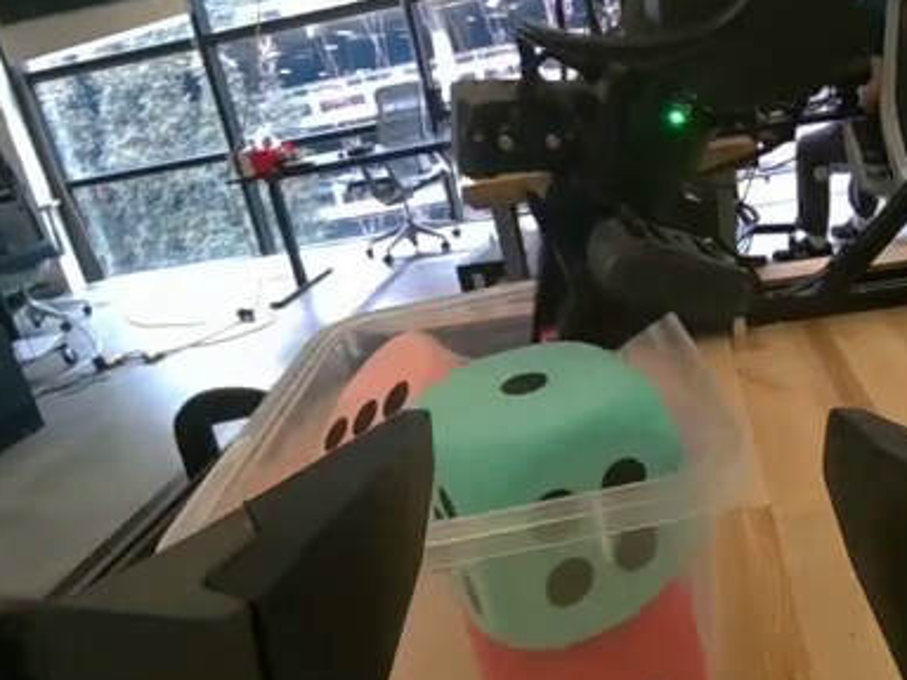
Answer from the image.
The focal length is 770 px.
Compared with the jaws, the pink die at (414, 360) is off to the left.
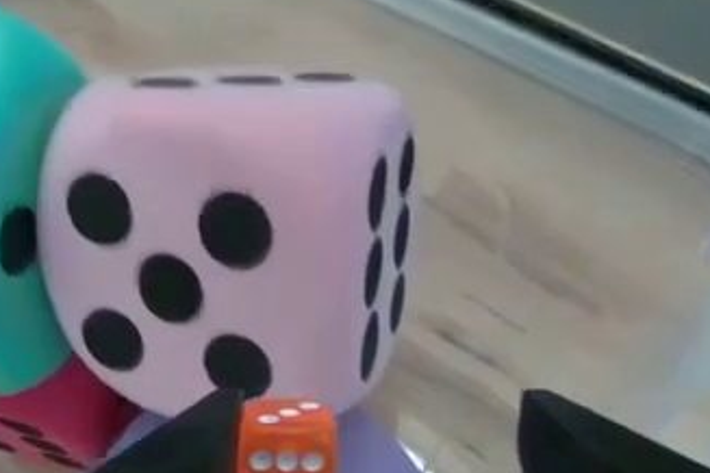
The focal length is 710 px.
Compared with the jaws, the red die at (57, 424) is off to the left.
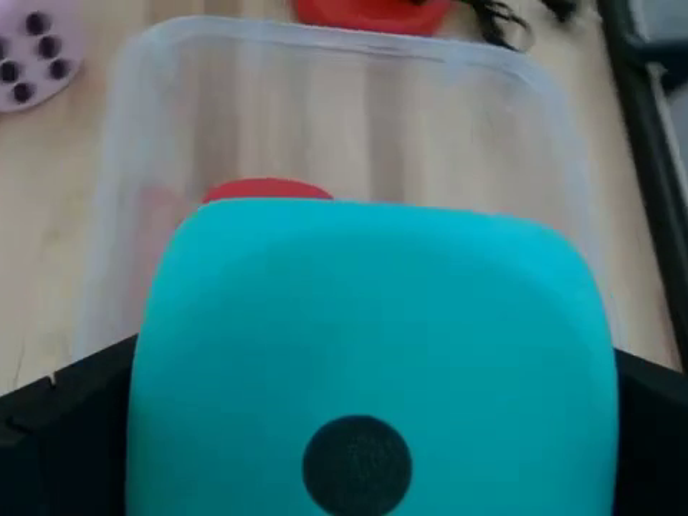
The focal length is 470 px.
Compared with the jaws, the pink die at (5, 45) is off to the left.
